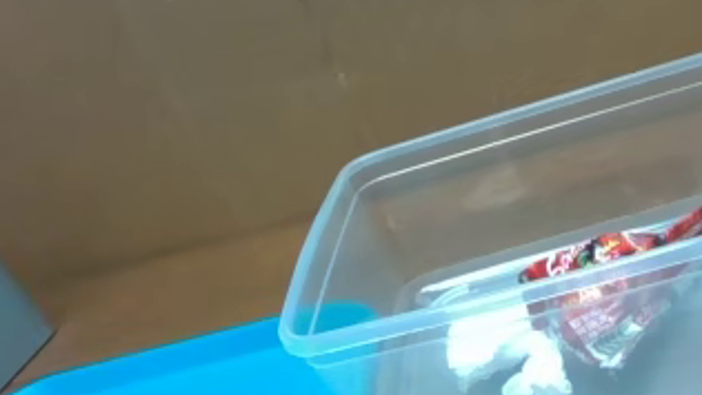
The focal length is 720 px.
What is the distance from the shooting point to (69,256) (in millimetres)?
760

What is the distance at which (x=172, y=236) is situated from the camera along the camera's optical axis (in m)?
0.73

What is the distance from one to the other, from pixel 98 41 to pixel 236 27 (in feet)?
0.39

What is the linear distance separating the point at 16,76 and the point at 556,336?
559mm

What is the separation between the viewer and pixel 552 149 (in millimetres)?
420

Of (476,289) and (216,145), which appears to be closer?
(476,289)

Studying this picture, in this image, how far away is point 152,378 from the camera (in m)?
0.53

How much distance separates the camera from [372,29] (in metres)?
0.59

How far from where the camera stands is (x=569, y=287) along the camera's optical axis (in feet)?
0.84

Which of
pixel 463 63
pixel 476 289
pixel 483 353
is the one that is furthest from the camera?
pixel 463 63

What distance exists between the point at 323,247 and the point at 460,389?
10.8 cm

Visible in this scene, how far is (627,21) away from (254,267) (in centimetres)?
37.0

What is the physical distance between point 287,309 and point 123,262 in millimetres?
474

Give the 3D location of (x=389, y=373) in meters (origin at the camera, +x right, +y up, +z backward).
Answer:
(0.016, -0.070, -0.291)

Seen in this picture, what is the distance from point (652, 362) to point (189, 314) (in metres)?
0.41

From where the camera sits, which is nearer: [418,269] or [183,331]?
[418,269]

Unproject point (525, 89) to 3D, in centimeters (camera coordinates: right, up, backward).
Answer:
(14.6, 9.0, -58.8)

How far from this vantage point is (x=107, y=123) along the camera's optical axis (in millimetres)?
677

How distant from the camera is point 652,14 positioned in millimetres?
537

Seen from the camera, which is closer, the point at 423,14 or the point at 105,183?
the point at 423,14

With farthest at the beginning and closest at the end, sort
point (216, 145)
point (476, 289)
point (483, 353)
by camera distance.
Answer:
1. point (216, 145)
2. point (476, 289)
3. point (483, 353)

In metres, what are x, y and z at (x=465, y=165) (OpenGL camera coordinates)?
(0.070, 0.019, -0.432)

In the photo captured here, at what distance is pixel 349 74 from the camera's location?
0.61 m
